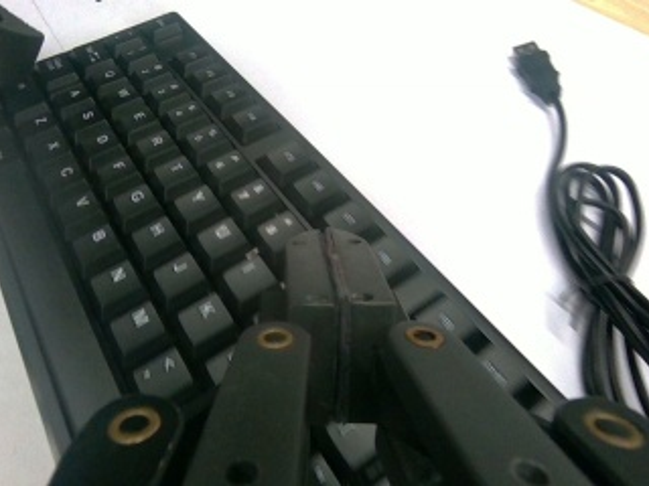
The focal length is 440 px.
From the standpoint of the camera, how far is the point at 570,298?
0.173 metres

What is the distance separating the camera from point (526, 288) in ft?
0.574

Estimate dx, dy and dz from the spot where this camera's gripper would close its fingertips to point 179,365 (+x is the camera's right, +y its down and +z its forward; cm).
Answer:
(-4.1, 3.0, 1.3)

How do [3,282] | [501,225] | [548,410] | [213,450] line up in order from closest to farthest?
[213,450], [548,410], [3,282], [501,225]

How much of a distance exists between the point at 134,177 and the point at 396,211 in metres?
0.108

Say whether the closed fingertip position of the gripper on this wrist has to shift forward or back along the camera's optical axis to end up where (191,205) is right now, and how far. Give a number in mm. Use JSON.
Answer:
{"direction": "forward", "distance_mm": 45}

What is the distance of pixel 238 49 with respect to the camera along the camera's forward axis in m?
0.251

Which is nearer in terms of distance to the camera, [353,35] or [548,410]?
[548,410]

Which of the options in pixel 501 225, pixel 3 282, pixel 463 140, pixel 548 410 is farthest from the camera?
pixel 463 140

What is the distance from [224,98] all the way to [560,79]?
0.607ft

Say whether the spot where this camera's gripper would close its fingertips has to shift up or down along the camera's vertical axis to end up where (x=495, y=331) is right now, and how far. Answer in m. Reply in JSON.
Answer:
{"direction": "down", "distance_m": 0.020}

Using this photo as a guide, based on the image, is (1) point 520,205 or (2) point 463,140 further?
(2) point 463,140

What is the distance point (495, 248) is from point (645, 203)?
7.6cm

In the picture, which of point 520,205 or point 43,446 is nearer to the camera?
point 43,446

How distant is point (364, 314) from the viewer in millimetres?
80

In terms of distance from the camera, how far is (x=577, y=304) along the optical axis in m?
0.172

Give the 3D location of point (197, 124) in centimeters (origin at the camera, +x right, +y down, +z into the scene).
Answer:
(-5.4, -5.1, 18.4)

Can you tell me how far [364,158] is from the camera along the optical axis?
20.7cm

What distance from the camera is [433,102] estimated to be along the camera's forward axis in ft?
0.770

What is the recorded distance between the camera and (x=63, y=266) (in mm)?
144

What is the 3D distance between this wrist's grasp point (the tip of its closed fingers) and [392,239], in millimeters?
49

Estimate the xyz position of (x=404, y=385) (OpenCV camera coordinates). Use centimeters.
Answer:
(1.1, 2.1, 6.5)

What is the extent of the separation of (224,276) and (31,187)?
91 mm

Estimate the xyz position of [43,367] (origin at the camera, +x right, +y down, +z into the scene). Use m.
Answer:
(-0.087, 0.039, 0.129)

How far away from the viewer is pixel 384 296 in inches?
3.24

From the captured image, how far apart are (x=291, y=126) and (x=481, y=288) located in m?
0.101
